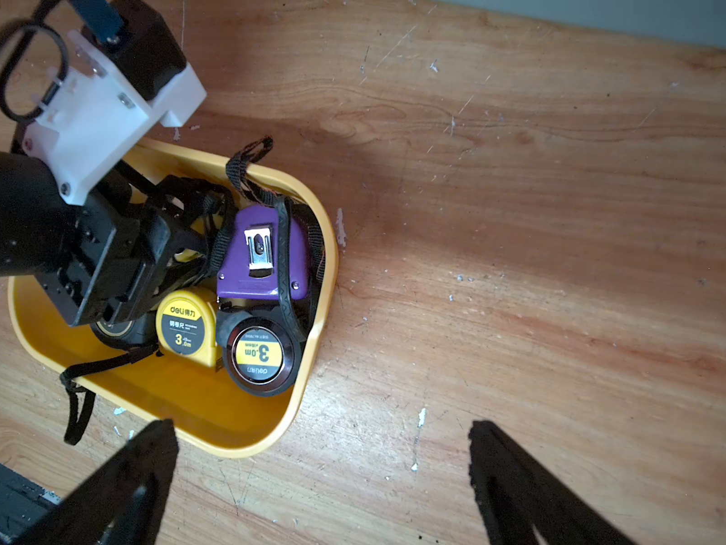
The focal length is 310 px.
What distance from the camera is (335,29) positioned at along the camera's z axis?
0.235 metres

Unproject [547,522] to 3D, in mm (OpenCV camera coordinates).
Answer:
(40, 52, 75)

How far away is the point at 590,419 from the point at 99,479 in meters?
0.255

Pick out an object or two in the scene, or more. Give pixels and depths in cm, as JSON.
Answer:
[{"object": "yellow tape measure", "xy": [185, 327], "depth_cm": 21.3}, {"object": "black round tape measure", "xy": [258, 355], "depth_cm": 19.0}]

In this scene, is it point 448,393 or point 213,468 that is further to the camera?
point 213,468

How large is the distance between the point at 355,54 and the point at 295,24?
59mm

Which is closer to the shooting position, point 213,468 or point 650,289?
point 650,289

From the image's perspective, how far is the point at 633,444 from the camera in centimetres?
21.1

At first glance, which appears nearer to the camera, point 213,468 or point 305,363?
point 305,363

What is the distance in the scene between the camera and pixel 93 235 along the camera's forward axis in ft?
0.468

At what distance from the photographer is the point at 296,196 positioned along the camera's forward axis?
177 millimetres

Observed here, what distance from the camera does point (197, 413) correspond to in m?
0.192

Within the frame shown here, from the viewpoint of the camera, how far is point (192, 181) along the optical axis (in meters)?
0.192

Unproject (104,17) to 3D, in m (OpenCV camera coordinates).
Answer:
(-0.116, -0.106, 0.121)

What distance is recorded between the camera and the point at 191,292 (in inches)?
8.37

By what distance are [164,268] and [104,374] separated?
0.098 metres

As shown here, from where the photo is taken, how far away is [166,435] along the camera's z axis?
3.24 inches

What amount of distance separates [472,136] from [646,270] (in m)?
0.131
